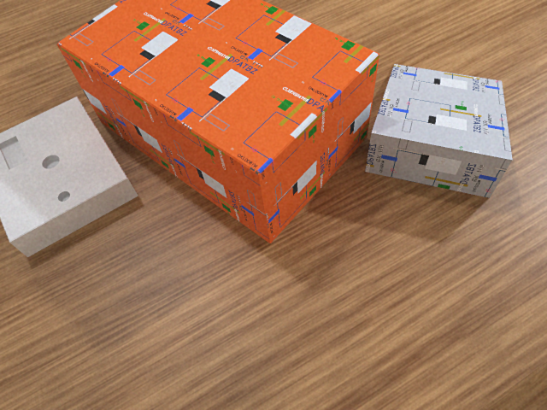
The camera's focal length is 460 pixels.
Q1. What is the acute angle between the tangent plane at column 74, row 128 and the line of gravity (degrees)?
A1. 90

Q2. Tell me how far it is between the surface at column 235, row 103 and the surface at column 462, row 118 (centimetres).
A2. 14.5

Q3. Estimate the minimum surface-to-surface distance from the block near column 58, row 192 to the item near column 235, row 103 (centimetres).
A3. 0.5

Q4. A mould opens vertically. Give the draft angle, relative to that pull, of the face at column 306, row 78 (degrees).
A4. 90

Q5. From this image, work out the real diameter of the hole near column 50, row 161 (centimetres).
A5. 1.1

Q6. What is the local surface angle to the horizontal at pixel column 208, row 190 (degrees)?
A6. 90

